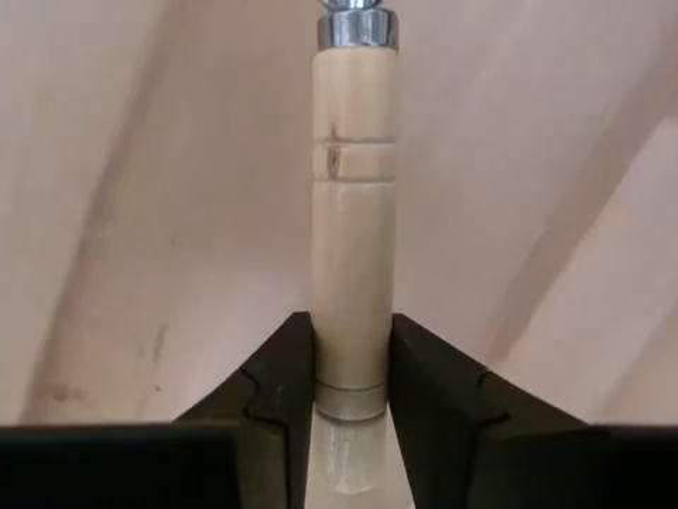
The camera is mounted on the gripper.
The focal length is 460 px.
How far away from the viewer does pixel <93, 55> sit?
Answer: roughly 11.2cm
Pixel <613, 27> or pixel <336, 332>: which one is farther away from the camera?
Answer: pixel <613, 27>
Could you check which is nearer to the camera, pixel <379, 354> or pixel <89, 129>?
Answer: pixel <379, 354>
